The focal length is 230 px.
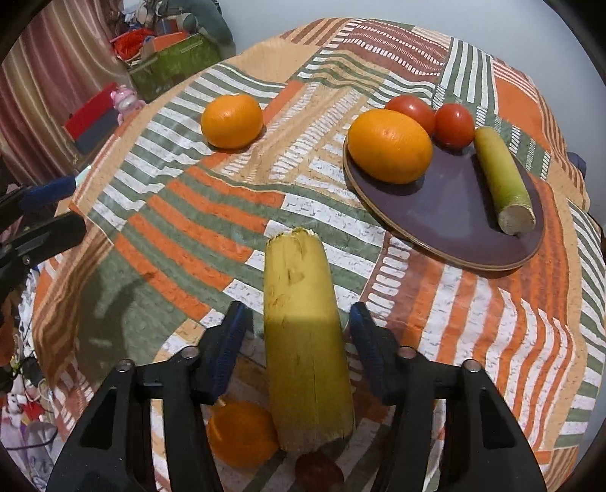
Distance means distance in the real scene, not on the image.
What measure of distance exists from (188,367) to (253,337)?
58 mm

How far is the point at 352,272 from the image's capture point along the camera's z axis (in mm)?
135

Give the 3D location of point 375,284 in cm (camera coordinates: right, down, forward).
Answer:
(4.6, 1.9, 13.0)

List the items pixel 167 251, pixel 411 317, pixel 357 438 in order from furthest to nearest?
pixel 167 251
pixel 411 317
pixel 357 438

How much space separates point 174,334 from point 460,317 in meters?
0.166

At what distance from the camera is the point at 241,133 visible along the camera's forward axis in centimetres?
20.8

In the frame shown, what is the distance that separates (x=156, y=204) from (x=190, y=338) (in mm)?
127

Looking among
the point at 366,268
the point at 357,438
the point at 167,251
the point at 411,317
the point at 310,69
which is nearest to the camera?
the point at 357,438

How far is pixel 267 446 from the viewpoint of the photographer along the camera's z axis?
0.241ft

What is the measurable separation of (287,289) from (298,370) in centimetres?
3.6

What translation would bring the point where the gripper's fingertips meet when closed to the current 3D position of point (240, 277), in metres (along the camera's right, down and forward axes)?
(-0.035, -0.020, 0.011)

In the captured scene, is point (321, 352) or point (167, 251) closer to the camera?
point (321, 352)

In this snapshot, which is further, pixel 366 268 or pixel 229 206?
pixel 229 206

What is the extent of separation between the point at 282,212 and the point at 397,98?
148mm

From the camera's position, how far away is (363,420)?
0.091 meters

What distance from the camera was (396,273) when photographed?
132 mm

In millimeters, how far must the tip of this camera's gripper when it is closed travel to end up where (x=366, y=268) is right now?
49

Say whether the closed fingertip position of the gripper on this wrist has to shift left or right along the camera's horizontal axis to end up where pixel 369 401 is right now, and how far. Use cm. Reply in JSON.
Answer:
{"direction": "right", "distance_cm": 3.6}

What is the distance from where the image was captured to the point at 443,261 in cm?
12.1

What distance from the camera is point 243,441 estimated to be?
0.239 ft

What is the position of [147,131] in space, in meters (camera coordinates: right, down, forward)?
(-0.186, -0.150, 0.222)

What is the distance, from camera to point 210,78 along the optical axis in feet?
0.818

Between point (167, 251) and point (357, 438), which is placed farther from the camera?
point (167, 251)

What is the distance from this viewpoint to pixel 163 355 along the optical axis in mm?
109

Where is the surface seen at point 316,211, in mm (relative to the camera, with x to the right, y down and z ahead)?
(14, -26, 154)

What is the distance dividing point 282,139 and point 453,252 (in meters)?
0.170

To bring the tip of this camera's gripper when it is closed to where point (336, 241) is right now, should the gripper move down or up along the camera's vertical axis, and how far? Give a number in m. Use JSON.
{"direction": "up", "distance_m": 0.042}
